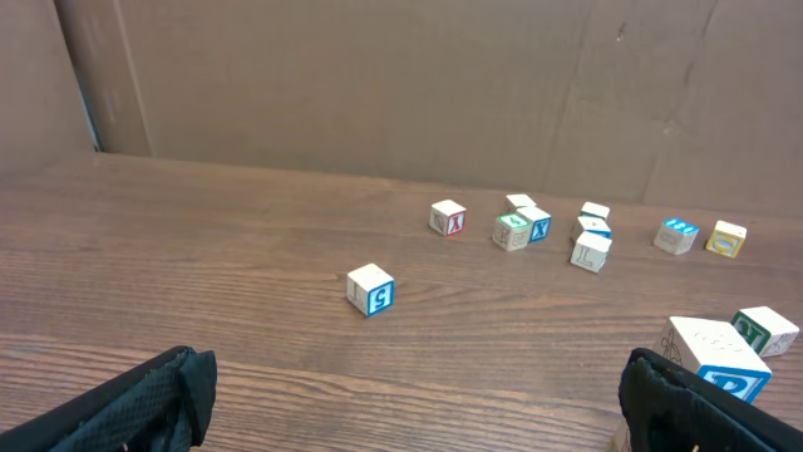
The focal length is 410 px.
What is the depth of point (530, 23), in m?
0.514
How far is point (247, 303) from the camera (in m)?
0.363
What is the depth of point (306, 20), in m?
0.552
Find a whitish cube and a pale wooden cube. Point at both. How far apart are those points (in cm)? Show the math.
Whitish cube: pixel (511, 227), depth ≈ 45.3 cm
Pale wooden cube: pixel (369, 283), depth ≈ 35.1 cm
Offset across the image ≈ 15.6 cm
Depth offset = 45.3 − 35.1 = 10.2 cm
Straight-line distance = √(offset across the image² + depth offset²) = √(15.6² + 10.2²) = 18.6 cm
